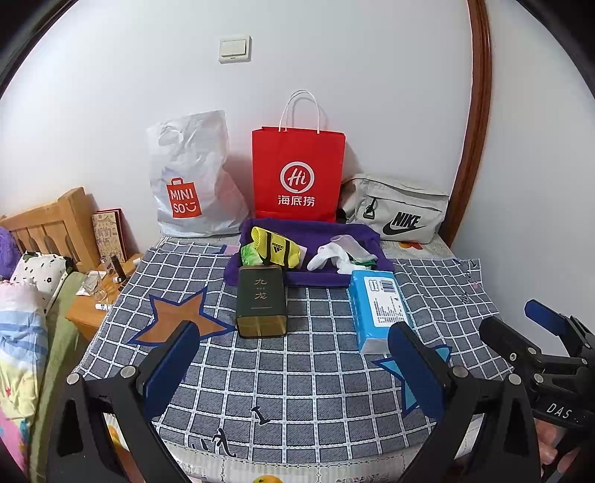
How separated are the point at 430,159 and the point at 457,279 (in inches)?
16.32

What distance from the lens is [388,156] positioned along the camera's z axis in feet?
2.076

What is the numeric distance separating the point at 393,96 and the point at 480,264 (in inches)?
24.76

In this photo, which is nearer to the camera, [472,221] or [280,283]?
[280,283]

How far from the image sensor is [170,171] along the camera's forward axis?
443 mm

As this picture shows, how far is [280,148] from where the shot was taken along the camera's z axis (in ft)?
1.669

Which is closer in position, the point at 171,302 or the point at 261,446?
the point at 261,446

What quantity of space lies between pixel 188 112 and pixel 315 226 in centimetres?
51.5

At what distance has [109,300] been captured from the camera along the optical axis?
0.580 metres

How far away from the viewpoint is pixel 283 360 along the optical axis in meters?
0.337

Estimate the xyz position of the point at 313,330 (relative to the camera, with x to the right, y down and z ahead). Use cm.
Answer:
(3.3, 12.7, 38.5)

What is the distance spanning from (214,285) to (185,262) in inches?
4.69

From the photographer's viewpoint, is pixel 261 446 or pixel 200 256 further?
pixel 200 256

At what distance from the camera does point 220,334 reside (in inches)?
14.17

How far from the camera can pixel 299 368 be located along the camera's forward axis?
32.6 centimetres

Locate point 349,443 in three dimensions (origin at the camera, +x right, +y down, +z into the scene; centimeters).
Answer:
(7.4, 25.1, 22.8)

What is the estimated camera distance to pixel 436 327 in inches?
14.88
